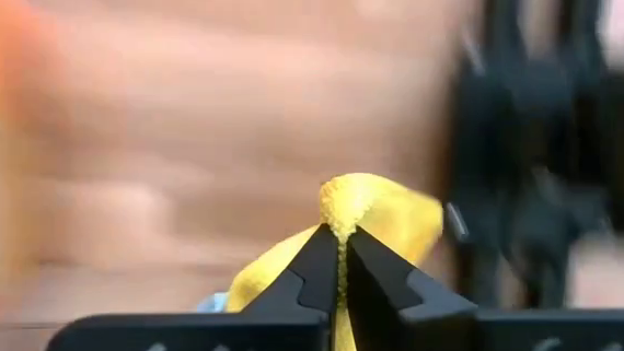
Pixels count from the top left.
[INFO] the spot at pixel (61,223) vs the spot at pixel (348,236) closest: the spot at pixel (348,236)
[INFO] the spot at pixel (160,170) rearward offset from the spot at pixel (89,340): 0.193 m
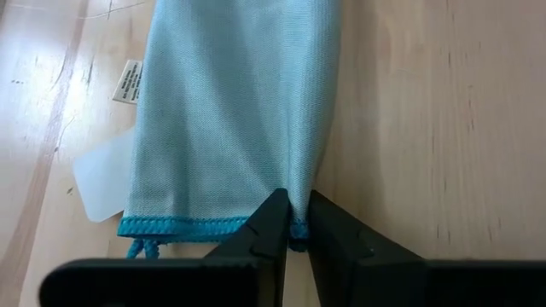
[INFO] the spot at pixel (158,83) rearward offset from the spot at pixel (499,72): 0.024 m
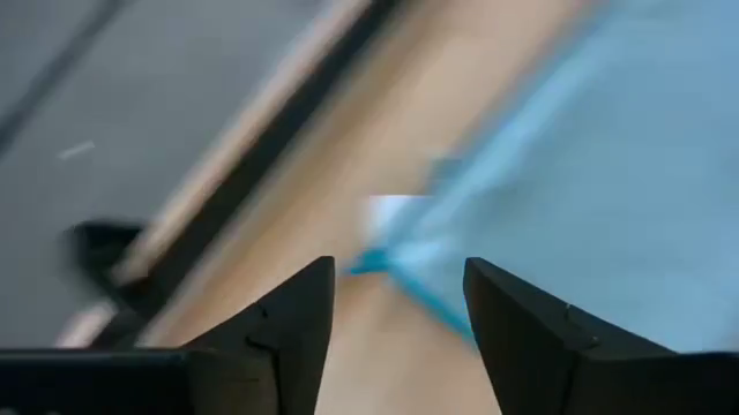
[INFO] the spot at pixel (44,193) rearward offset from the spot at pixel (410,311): 1.051 m
